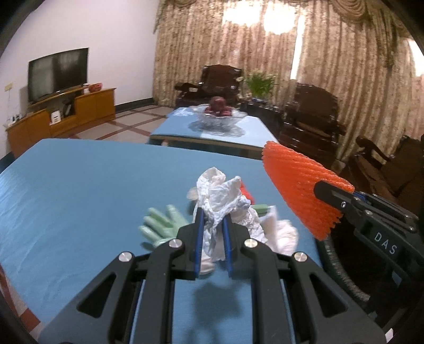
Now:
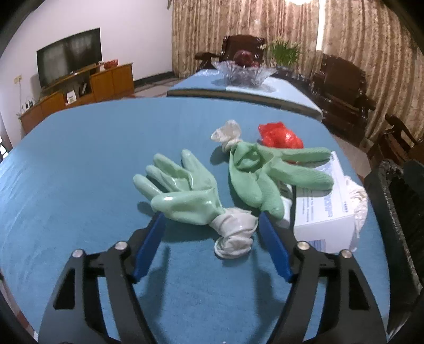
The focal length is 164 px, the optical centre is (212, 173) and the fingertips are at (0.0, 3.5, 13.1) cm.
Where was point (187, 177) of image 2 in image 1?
[173, 226]
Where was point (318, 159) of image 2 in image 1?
[259, 212]
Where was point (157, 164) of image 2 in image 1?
[152, 216]
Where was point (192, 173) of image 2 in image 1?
[176, 224]
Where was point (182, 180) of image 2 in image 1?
[170, 228]
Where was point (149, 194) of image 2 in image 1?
[149, 238]
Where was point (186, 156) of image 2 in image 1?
[171, 210]
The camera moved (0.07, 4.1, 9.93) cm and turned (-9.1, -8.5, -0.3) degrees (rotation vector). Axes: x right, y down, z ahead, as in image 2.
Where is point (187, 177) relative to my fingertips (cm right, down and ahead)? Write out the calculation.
Match in image 1: (173, 226)
Lens distortion: too large to triangulate
Depth: about 16.9 cm
Right of the camera = (x - centre x) * depth / focal length = (187 - 212) * 16.9 / 164 = -2.6 cm
Down from the camera = (y - centre y) * depth / focal length = (177 - 173) * 16.9 / 164 = 0.4 cm
From the fingertips = (right, down, depth) - fingertips = (-2.6, 0.4, 16.9) - (0.0, 3.5, 13.1) = (-2.6, -3.1, 3.8) cm
Would closing now pinch that exact spot? no
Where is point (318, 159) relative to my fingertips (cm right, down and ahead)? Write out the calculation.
Match in image 1: (259, 212)
Lens distortion: too large to triangulate
Depth: about 15.6 cm
Right of the camera: about 11.9 cm
Down from the camera: about -1.6 cm
From the fingertips = (right, down, depth) - fingertips = (11.9, -1.6, 15.6) - (0.0, 3.5, 13.1) = (11.9, -5.1, 2.5) cm
Would closing now pinch that exact spot? no
